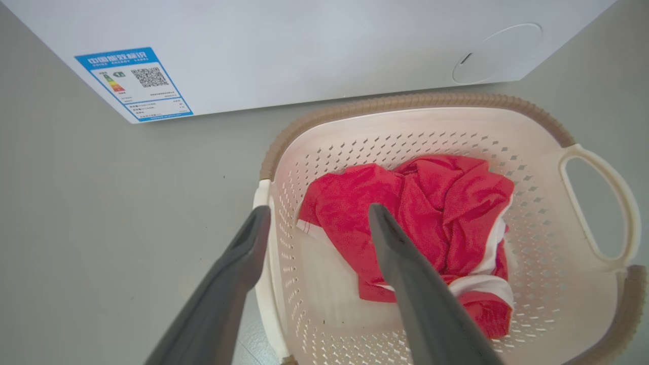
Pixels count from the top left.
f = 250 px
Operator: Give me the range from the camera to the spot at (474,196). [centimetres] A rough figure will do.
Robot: 24 centimetres
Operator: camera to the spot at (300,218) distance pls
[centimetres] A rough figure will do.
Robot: 29 centimetres
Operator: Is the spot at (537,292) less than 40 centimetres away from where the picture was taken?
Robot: yes
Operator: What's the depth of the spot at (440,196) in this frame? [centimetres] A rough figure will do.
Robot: 25 centimetres
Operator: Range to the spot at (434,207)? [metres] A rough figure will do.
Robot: 0.26 metres
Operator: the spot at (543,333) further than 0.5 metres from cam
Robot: no
